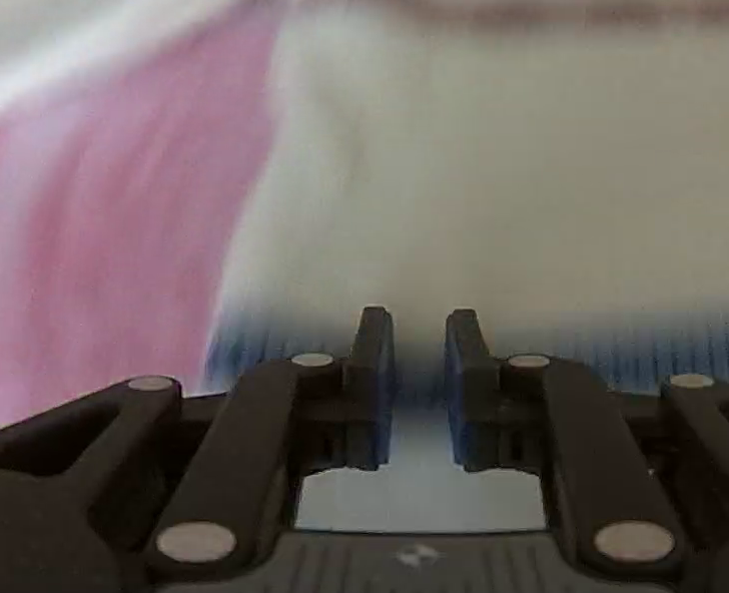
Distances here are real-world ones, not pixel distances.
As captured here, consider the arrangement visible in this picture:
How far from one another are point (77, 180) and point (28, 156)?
0.077 ft

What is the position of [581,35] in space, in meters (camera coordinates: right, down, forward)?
(0.064, -0.076, 0.206)

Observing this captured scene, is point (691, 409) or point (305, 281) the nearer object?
point (691, 409)

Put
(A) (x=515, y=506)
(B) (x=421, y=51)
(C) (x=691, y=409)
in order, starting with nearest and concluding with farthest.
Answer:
1. (C) (x=691, y=409)
2. (A) (x=515, y=506)
3. (B) (x=421, y=51)

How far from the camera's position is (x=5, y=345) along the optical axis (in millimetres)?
190

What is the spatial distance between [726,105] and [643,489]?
15.6 centimetres

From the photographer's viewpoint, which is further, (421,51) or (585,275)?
(421,51)

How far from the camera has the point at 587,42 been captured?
20.5 centimetres

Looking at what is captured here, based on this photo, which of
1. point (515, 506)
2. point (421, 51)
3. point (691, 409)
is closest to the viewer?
point (691, 409)

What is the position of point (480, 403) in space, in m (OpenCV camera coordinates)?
(0.017, 0.016, 0.109)

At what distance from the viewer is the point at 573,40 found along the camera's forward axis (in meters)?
0.206

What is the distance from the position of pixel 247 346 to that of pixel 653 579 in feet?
0.431

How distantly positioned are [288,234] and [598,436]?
4.79 inches

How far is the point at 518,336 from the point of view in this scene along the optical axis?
17.0 centimetres

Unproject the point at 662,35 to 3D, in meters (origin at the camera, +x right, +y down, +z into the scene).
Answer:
(0.089, -0.076, 0.203)

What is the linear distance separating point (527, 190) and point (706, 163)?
50mm

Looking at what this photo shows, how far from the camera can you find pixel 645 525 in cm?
6.7

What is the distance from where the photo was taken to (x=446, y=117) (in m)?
0.199

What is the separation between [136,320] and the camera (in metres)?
0.189

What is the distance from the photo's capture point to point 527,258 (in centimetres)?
17.8

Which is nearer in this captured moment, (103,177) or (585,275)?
(585,275)

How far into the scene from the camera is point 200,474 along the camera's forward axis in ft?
0.256

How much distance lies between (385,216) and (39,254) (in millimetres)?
99
